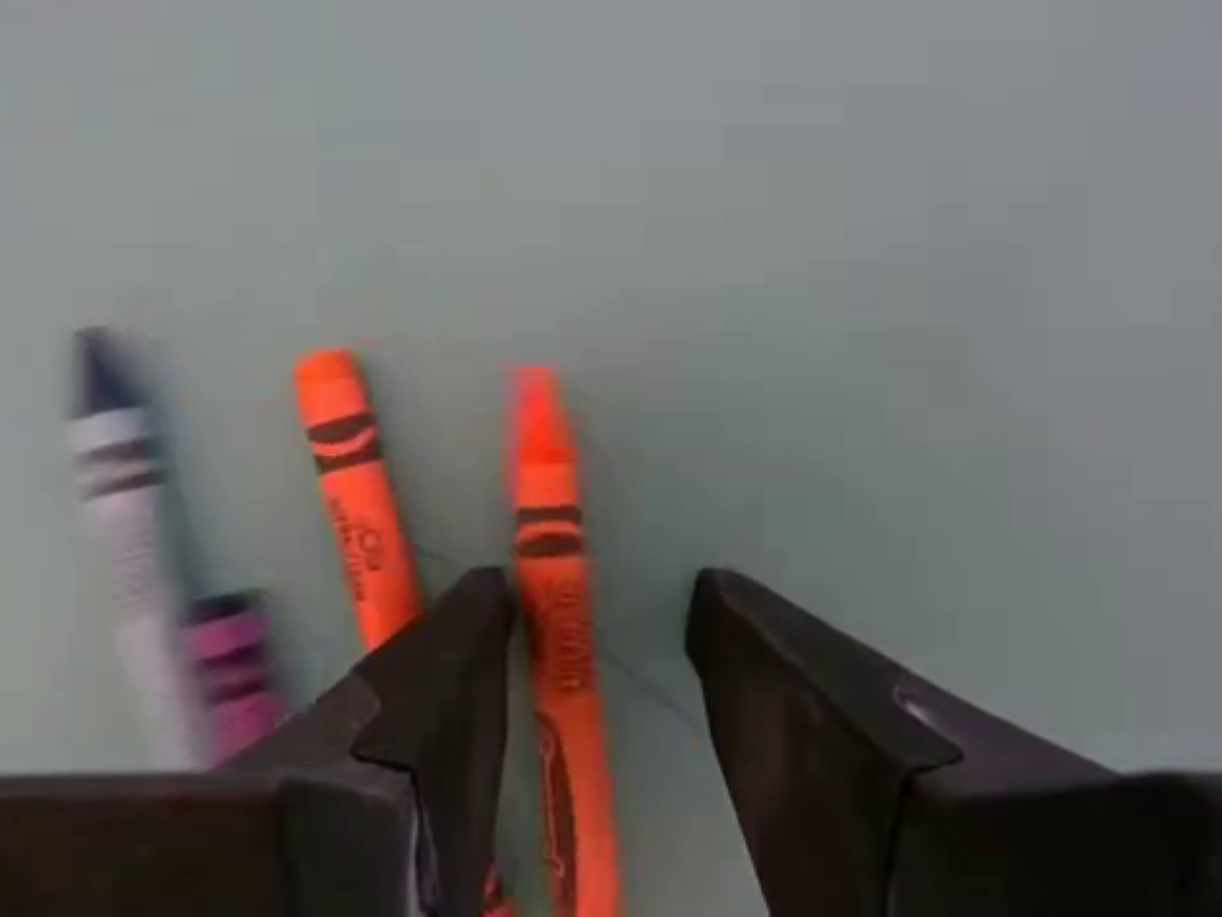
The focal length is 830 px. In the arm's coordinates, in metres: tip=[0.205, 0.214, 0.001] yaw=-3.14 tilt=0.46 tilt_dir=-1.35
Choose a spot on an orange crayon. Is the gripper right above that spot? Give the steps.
Orange crayon: at (558, 635)
Going straight down, the gripper lands at: (603, 607)
Error right in the image ≈ -0.006 m
Error up in the image ≈ -0.004 m
Image right, in the arm's axes = (cos(yaw), sin(yaw)) = (cos(-3.14), sin(-3.14)) = (-1.000, -0.002)
Image up, in the arm's axes = (-sin(yaw), cos(yaw)) = (0.002, -1.000)
Move = error right × image right + error up × image up = -0.006 × (-1.000, -0.002) + (-0.004) × (0.002, -1.000) = (0.006, 0.004) m
New position = tip + move = (0.205, 0.214) + (0.006, 0.004) = (0.211, 0.218) m
Length of the move = √(0.006² + 0.004²) = 0.007 m
Lined up (within 0.02 m)? 0.007 < 0.02, so yes
